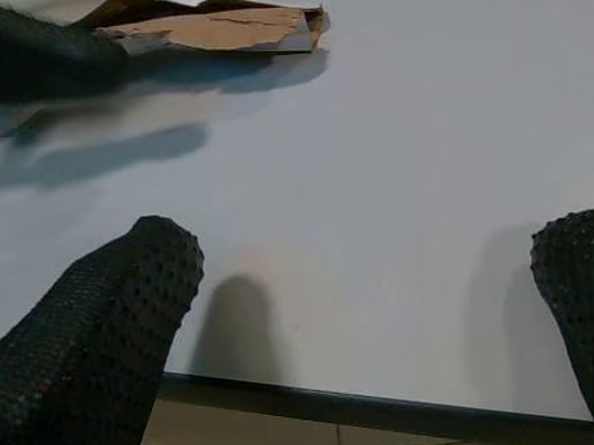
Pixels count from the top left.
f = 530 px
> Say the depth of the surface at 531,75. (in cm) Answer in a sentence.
The distance between the lens and the surface at 531,75 is 13.7 cm.
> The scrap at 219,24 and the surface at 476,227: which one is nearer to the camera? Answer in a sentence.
Between the scrap at 219,24 and the surface at 476,227, the one more in the foreground is the surface at 476,227.
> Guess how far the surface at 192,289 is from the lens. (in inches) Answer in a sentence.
The z-distance from the camera to the surface at 192,289 is 4.0 in.
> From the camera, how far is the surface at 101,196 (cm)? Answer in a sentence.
The surface at 101,196 appears at a camera distance of 13.4 cm.
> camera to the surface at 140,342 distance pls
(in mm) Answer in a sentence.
The distance between the lens and the surface at 140,342 is 88 mm.
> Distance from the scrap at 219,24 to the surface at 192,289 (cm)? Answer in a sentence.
The straight-line distance between the surface at 192,289 and the scrap at 219,24 is 9.4 cm.
